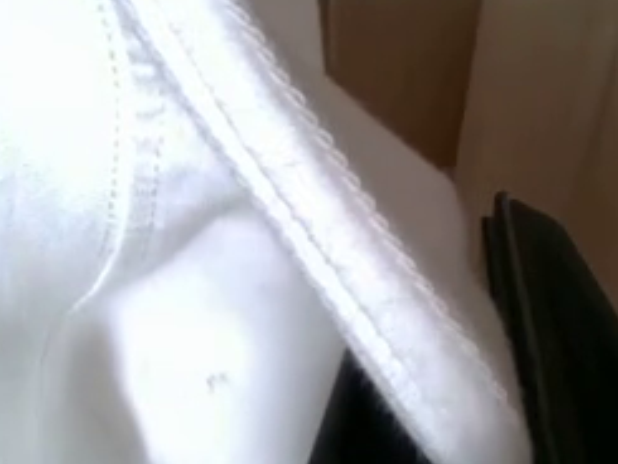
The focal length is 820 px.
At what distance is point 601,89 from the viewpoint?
60.9cm

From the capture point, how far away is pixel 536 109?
655mm

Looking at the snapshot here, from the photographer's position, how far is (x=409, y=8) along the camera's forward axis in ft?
2.310

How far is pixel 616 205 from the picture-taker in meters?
0.668

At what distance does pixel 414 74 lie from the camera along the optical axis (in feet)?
2.481

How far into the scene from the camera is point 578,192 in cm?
68.9
